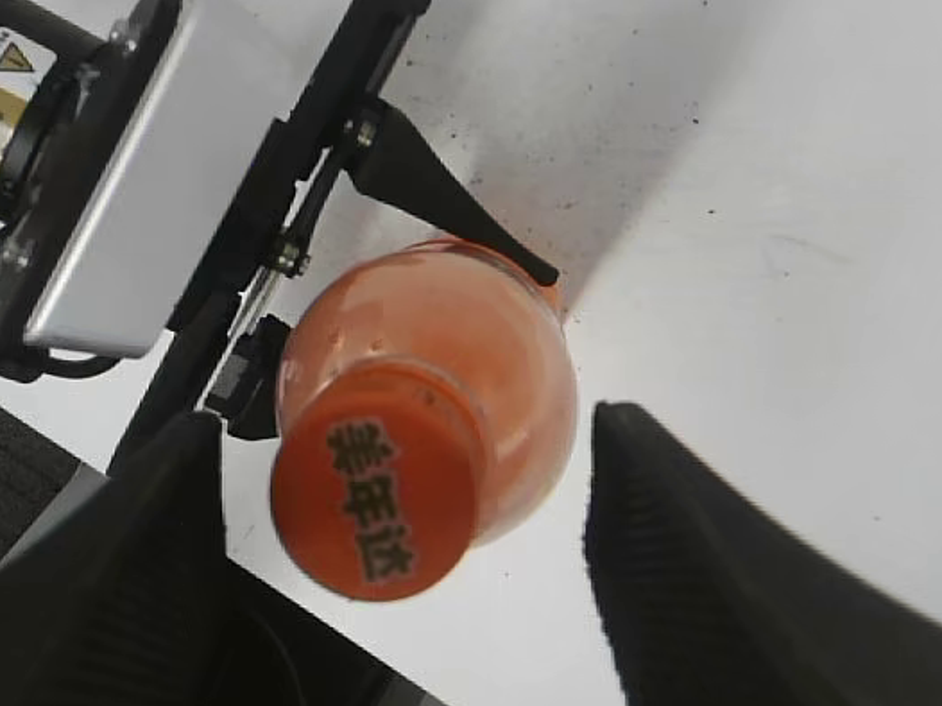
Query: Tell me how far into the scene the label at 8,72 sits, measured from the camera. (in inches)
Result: Estimated at 8.2 inches.
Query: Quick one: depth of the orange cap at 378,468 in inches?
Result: It's roughly 4.6 inches from the lens.
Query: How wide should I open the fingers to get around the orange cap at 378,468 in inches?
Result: 1.2 inches, roughly.
